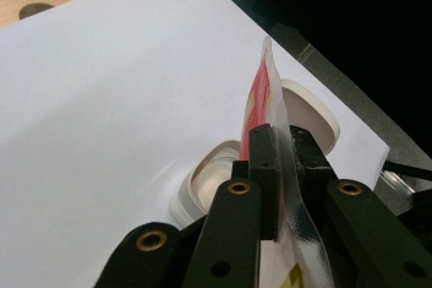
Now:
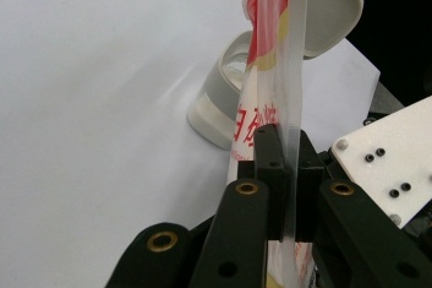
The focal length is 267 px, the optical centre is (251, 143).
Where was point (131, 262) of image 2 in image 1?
on the gripper
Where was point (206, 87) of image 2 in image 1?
[180, 193]
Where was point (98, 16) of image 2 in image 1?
[99, 102]
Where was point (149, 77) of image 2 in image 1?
[139, 163]
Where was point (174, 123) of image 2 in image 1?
[156, 211]
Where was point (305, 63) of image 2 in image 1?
hidden
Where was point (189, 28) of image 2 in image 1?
[187, 110]
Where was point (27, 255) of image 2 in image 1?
out of view
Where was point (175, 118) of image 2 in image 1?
[158, 206]
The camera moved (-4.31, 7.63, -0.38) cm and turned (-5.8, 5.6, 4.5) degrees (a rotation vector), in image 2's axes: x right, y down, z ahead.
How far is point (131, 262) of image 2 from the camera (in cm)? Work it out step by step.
In image 1: it moves with the camera, so can't triangulate
Estimated depth ≈ 5.3 cm
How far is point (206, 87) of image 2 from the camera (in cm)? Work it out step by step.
In image 1: (180, 193)
Lens distortion: small
Without the rotation = (180, 193) rotated by (5.8, -5.6, -4.5) degrees = (156, 173)
Shift in y = 173 - 87 = 86 px
Pixels from centre = 173 - 143 = 30 px
Depth = (focal length * move down - pixels from centre * move ahead) / shift = (267 * 7.63 - 30 * (-0.38)) / 86 = (2037.21 - (-11.4)) / 86 = 2048.61 / 86 = 23.8 cm
